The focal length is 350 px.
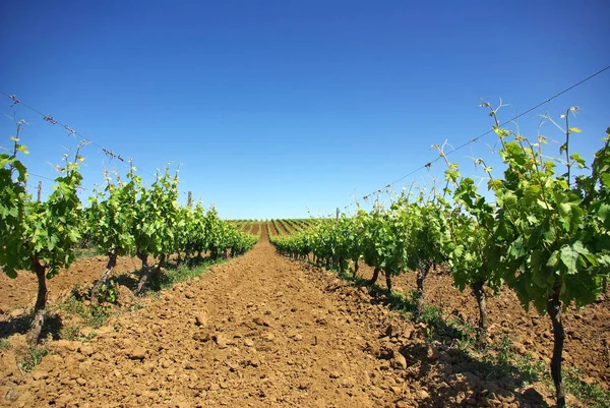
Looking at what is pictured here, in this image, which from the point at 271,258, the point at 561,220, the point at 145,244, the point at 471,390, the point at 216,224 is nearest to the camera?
the point at 561,220

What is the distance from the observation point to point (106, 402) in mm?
4141

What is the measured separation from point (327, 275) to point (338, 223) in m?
3.61

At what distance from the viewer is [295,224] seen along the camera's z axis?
75.9 meters

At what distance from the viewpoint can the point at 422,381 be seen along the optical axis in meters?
4.55

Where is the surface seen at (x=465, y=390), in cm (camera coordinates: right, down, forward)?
(184, 214, 401)

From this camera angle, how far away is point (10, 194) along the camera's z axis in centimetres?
455

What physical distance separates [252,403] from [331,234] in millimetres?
12294

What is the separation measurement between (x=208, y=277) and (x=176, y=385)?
858 cm

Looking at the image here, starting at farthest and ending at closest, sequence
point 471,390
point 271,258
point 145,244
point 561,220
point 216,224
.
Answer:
point 271,258, point 216,224, point 145,244, point 471,390, point 561,220

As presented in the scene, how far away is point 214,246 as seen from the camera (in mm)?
20812

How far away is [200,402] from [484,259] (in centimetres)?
428

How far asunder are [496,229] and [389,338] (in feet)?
9.56

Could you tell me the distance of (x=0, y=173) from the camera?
172 inches

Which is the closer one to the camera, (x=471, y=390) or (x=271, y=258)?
(x=471, y=390)

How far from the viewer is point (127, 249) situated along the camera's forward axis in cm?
934

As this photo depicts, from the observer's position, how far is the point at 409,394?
435cm

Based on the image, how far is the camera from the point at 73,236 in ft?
20.2

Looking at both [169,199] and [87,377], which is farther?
[169,199]

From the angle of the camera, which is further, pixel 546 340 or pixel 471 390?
pixel 546 340

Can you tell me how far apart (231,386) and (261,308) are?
3.63 m

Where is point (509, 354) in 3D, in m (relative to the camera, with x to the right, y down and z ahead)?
(3.23, 2.37, 5.49)

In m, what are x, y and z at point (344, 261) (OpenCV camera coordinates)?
(1.83, 2.71, 16.28)
